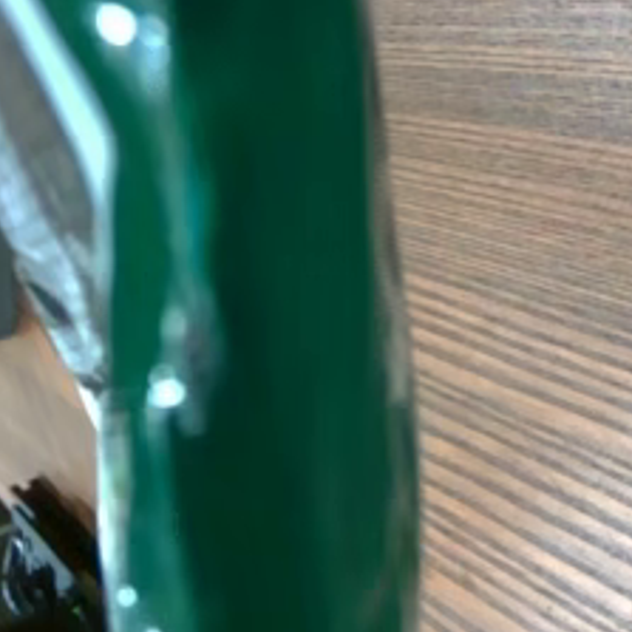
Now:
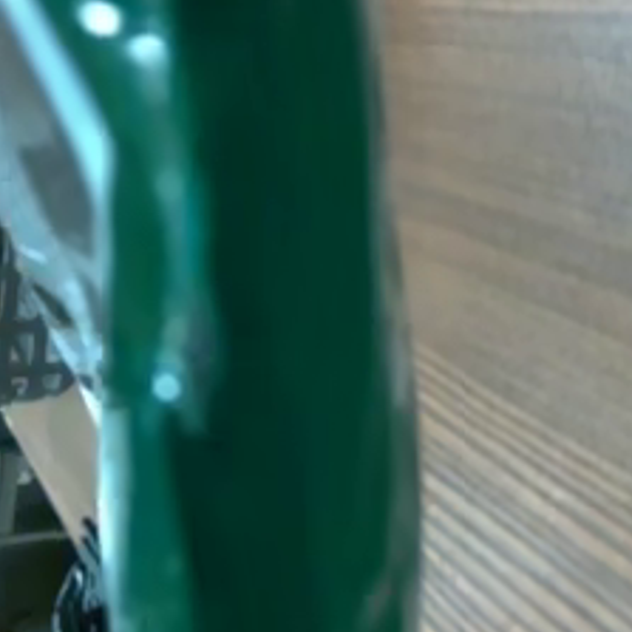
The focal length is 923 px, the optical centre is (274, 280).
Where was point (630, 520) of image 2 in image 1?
[477, 342]
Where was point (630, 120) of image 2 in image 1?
out of view
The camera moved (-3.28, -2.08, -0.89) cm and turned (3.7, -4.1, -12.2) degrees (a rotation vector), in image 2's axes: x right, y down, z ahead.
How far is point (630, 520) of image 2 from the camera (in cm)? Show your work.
In image 1: (477, 342)
Lens distortion: small
Without the rotation = (477, 342) rotated by (-3.7, 4.1, 12.2) degrees = (524, 453)
Parallax in x = 524 − 630 = -106 px
Pixels from centre = 524 − 274 = 250 px
Depth = (focal length × move right − pixels from centre × move ahead) ÷ parallax = (923 × (-3.28) − 250 × (-0.89)) ÷ (-106) = (-3027.44 − (-222.5)) ÷ (-106) = -2804.94 ÷ (-106) = 26.5 cm
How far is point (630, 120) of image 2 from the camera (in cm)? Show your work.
In image 1: out of view, so can't triangulate
Estimated depth ≈ 26.4 cm
